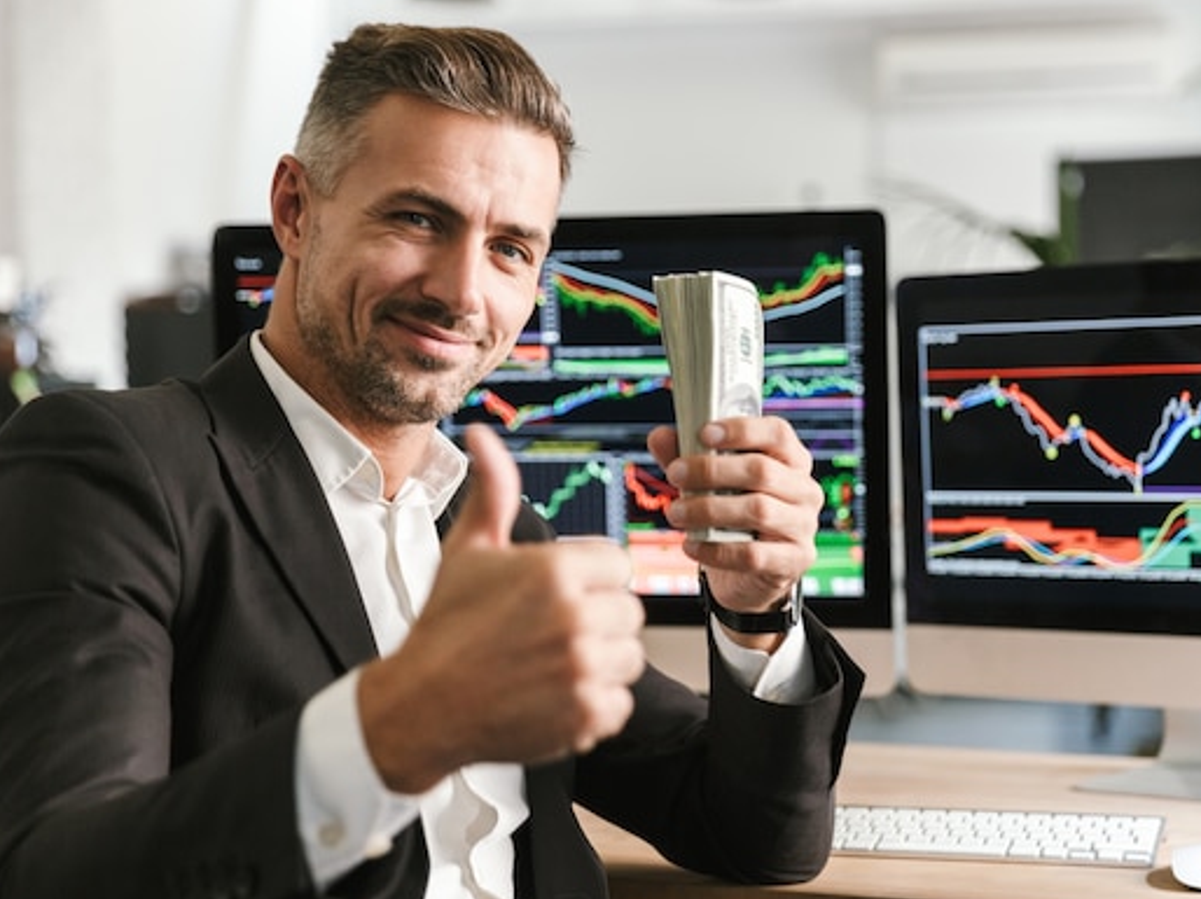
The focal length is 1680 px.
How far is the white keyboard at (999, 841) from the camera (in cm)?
148.9
